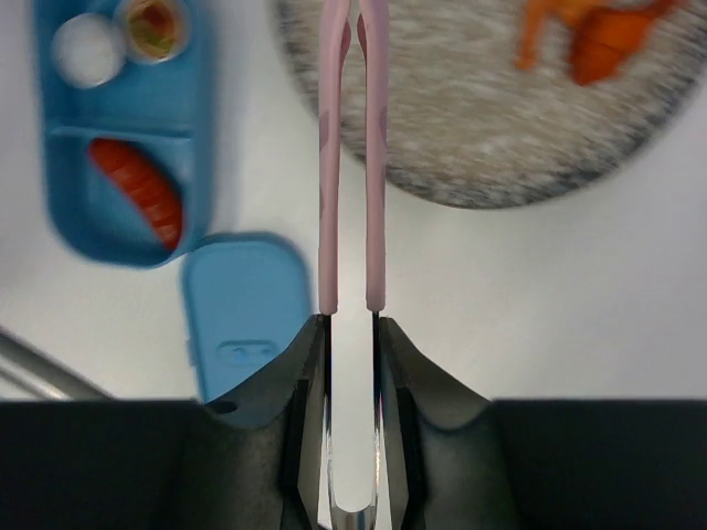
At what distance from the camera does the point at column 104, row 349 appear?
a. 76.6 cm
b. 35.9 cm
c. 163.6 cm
b.
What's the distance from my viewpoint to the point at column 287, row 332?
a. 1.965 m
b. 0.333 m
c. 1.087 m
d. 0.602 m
b.
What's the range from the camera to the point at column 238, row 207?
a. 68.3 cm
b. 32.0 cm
b.
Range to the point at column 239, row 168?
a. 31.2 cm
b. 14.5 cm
a.
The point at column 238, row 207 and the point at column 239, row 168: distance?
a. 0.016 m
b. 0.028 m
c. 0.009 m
b.
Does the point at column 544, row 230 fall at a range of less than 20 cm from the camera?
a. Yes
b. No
b.
